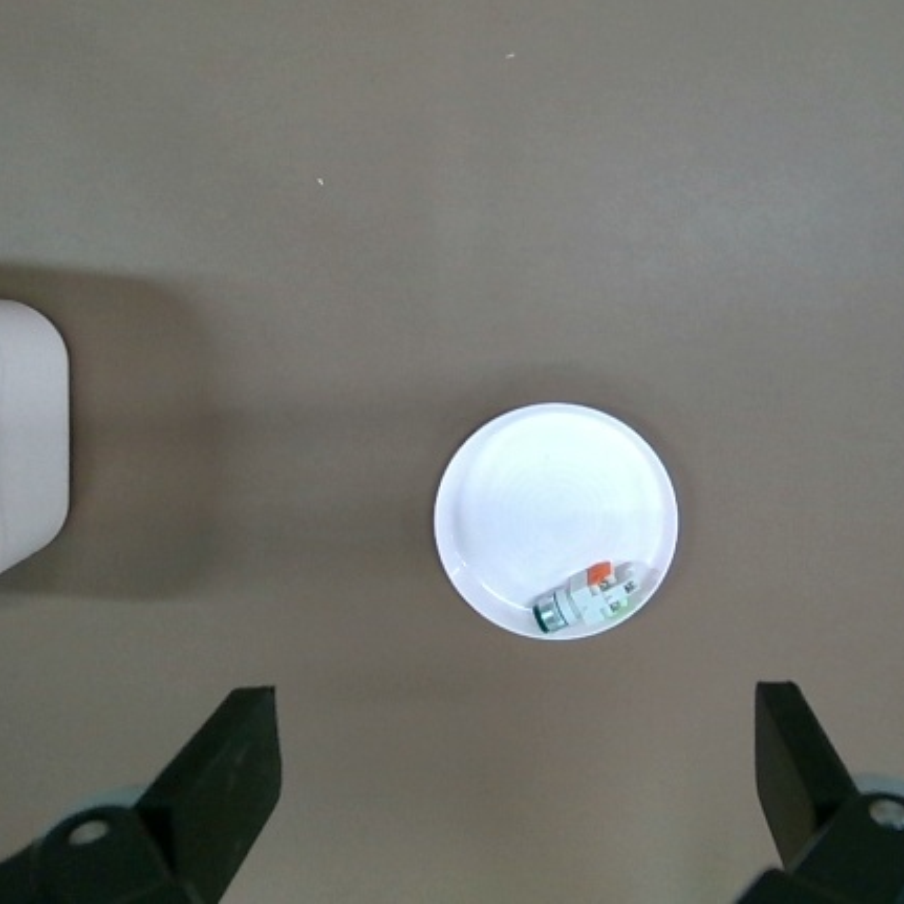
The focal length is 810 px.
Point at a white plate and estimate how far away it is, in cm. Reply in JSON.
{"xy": [554, 489], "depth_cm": 62.7}
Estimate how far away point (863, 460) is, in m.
0.625
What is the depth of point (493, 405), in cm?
62.4
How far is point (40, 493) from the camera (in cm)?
57.9
